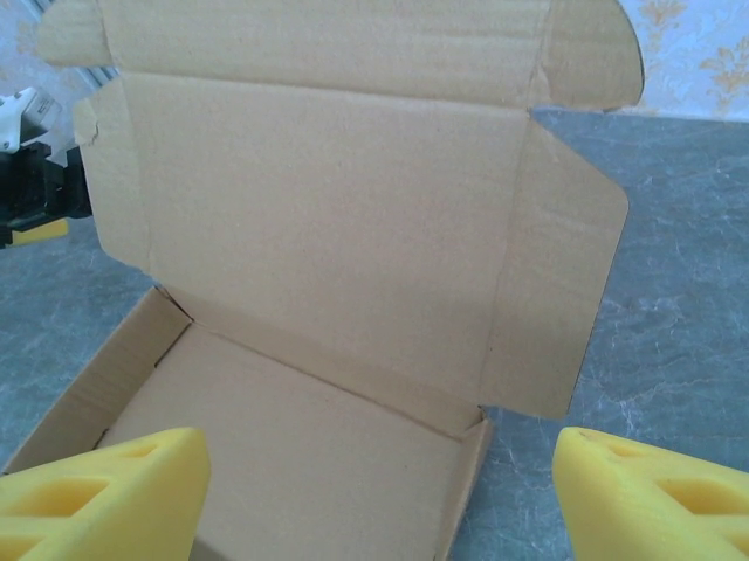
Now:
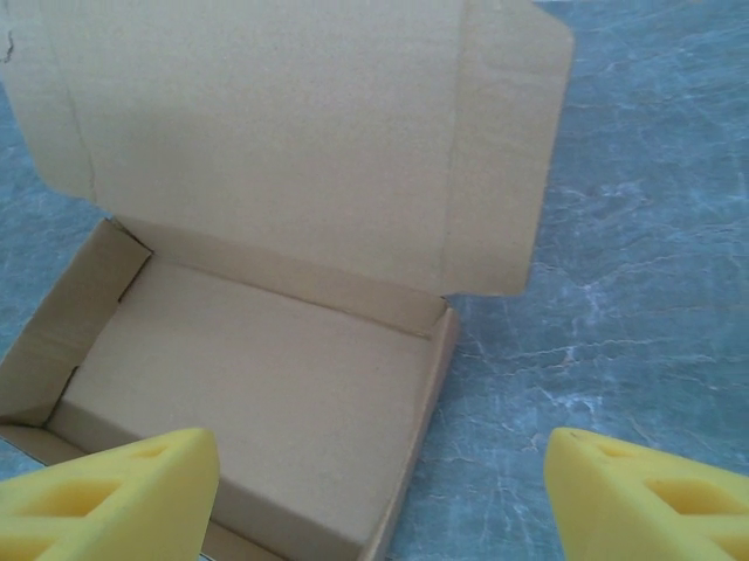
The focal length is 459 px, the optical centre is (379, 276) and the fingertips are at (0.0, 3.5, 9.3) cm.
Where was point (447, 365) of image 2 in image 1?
[478, 472]
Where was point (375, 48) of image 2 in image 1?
[434, 177]
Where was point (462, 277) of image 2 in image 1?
[501, 392]
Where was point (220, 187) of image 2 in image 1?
[270, 275]
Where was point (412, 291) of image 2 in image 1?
[448, 396]
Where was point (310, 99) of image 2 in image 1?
[367, 212]
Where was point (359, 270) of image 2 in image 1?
[398, 370]
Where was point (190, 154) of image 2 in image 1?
[245, 243]
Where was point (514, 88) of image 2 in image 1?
[566, 232]
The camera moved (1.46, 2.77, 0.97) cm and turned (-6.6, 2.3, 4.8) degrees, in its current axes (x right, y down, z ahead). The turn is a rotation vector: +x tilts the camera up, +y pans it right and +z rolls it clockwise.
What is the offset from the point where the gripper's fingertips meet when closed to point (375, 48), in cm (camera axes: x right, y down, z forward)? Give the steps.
Match in image 1: (434, 177)
Lens distortion: small
With the camera's turn undone = (434, 177) rotated by (6.6, -2.3, -4.8) degrees = (406, 117)
Disparity in y = 117 - 48 = 69 px
Pixels from centre = 117 - 276 = -159 px
Depth = (focal length · move down - pixels from centre · move ahead) / disparity = (459 · 2.77 - (-159) · 0.97) / 69 = (1271.43 - (-154.23)) / 69 = 1425.66 / 69 = 20.7 cm
Right of the camera = (x - centre x) · depth / focal length = (375 - 379) · 20.7 / 459 = -0.2 cm
Down from the camera = (y - centre y) · depth / focal length = (48 - 276) · 20.7 / 459 = -10.3 cm
Offset = (right, down, depth) - fingertips = (-0.2, -10.3, 20.7) - (0.0, 3.5, 9.3) = (-0.2, -13.8, 11.4) cm
Between the fingers? no
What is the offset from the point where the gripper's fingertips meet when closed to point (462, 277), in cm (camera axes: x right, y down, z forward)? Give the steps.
Match in image 1: (501, 392)
Lens distortion: small
With the camera's turn undone = (501, 392) rotated by (6.6, -2.3, -4.8) degrees = (486, 327)
Disparity in y = 327 - 277 = 50 px
Pixels from centre = 327 - 276 = 51 px
Depth = (focal length · move down - pixels from centre · move ahead) / disparity = (459 · 2.77 - 51 · 0.97) / 50 = (1271.43 - 49.47) / 50 = 1221.96 / 50 = 24.4 cm
Right of the camera = (x - centre x) · depth / focal length = (462 - 379) · 24.4 / 459 = 4.4 cm
Down from the camera = (y - centre y) · depth / focal length = (277 - 276) · 24.4 / 459 = 0.1 cm
Offset = (right, down, depth) - fingertips = (4.4, 0.1, 24.4) - (0.0, 3.5, 9.3) = (4.4, -3.4, 15.1) cm
Between the fingers? no
